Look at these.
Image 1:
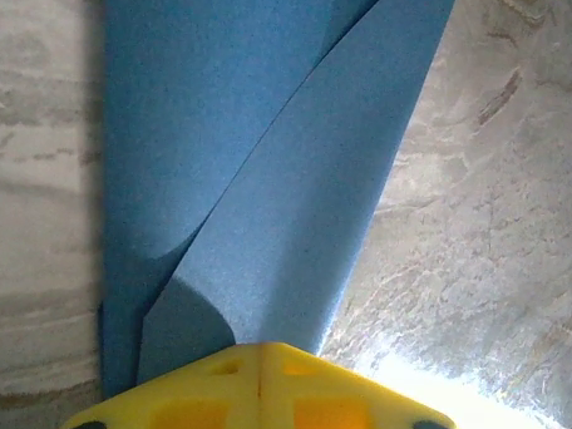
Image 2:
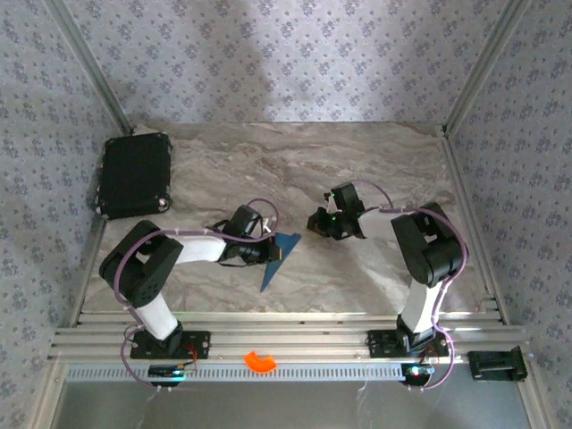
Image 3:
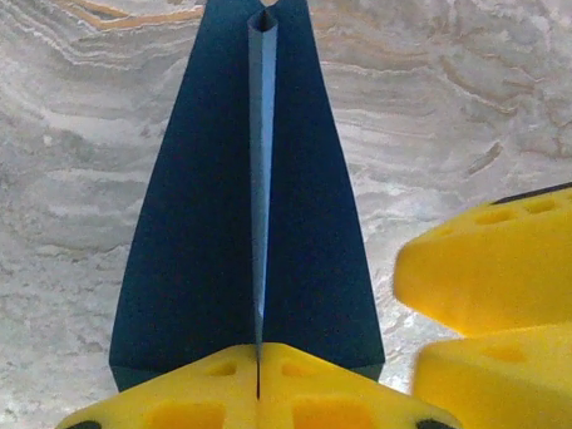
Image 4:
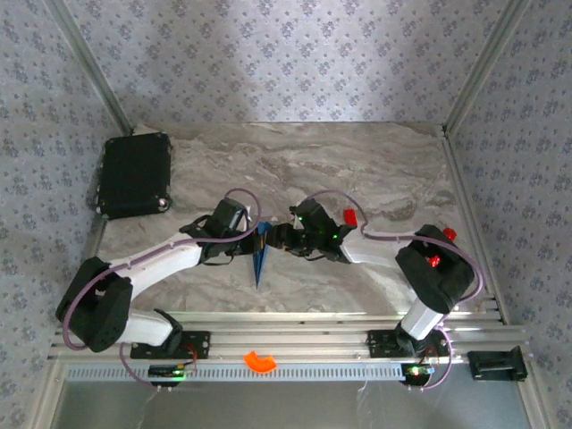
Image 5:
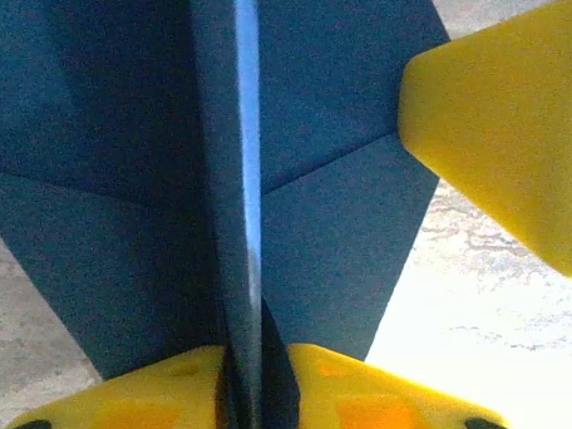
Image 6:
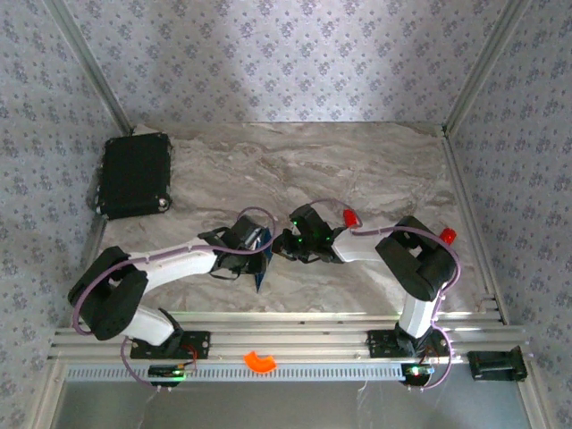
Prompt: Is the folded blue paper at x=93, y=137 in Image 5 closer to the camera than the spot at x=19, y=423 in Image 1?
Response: No.

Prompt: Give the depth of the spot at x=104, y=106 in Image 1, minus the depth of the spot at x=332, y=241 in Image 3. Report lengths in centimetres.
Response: -4.9 cm.

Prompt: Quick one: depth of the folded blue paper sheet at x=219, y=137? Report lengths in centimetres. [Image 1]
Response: 7.6 cm.

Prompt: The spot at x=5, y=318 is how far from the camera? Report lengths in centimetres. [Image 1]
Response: 6.2 cm.

